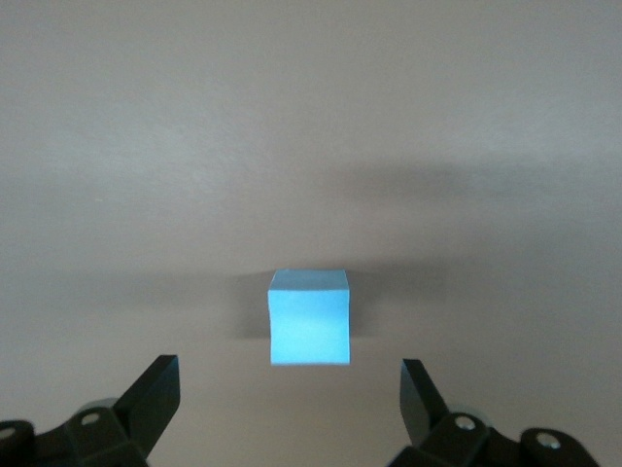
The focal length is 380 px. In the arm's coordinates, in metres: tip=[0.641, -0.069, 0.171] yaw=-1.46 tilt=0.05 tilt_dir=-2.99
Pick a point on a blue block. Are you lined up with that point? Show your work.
Blue block: pixel (308, 318)
Going straight down, the gripper lands at: (299, 300)
Error right in the picture ~ 0.006 m
Error up in the picture ~ -0.014 m
Picture right, in the arm's axes = (cos(yaw), sin(yaw)) = (cos(-1.46), sin(-1.46)) = (0.111, -0.994)
Picture up, in the arm's axes = (-sin(yaw), cos(yaw)) = (0.994, 0.111)
Move = error right * picture right + error up * picture up = 0.006 * (0.111, -0.994) + (-0.014) * (0.994, 0.111) = (-0.013, -0.008) m
Goal = tip + move = (0.641, -0.069) + (-0.013, -0.008) = (0.628, -0.077) m
Distance to move = sqrt((-0.013)**2 + (-0.008)**2) = 0.015 m
Lined up (within 0.02 m)? 0.015 < 0.02, so yes
